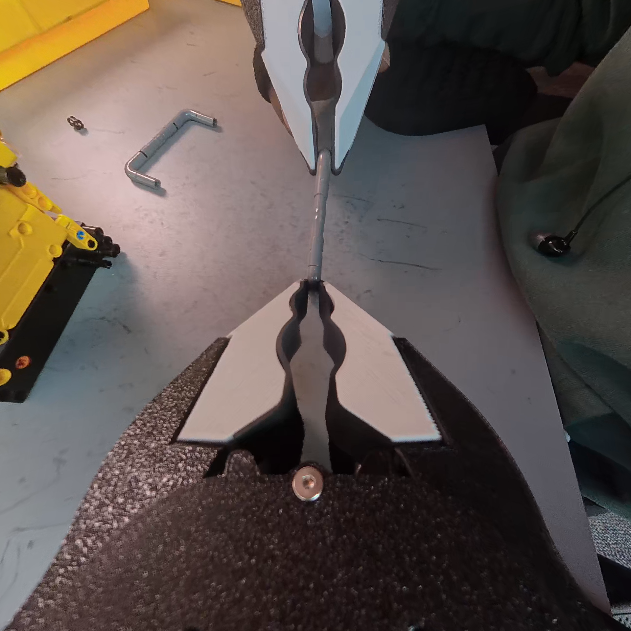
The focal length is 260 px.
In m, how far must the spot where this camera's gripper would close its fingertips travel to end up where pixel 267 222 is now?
0.080

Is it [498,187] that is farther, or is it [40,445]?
[498,187]

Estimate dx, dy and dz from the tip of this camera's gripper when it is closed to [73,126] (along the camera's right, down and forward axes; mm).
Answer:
(-200, -142, 67)

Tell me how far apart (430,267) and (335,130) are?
10.8 cm

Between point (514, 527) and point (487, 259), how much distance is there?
0.190m

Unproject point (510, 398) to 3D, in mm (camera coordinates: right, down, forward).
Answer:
(117, 50, 160)

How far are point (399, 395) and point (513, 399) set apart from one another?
130 mm

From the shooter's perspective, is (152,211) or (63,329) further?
(152,211)

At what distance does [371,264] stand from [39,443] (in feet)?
0.711

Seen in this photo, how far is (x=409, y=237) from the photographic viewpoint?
0.655 feet

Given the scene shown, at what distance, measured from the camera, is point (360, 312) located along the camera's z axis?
0.111 m

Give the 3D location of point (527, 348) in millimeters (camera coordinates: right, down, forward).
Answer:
(138, 21, 172)

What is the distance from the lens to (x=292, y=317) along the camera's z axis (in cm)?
10.7

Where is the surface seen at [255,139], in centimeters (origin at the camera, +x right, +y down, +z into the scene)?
(-5.2, -15.3, 22.9)

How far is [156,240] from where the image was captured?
7.36 inches

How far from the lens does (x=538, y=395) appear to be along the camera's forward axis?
0.161 metres

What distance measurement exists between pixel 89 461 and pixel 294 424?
106 mm

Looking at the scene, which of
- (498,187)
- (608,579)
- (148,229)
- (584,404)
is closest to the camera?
(584,404)

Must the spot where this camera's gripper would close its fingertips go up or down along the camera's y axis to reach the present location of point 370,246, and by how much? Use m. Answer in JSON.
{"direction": "up", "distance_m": 0.036}

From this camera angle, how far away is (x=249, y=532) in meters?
0.045

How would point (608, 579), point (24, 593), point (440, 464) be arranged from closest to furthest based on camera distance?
point (440, 464), point (24, 593), point (608, 579)

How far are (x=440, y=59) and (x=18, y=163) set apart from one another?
36.7 cm

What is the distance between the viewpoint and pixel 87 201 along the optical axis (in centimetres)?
19.6

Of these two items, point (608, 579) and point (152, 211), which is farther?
point (608, 579)

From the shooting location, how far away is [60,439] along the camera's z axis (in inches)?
5.47

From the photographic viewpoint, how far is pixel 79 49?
0.260 meters

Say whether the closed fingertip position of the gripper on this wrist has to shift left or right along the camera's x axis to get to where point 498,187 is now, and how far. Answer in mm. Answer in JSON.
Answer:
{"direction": "right", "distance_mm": 147}
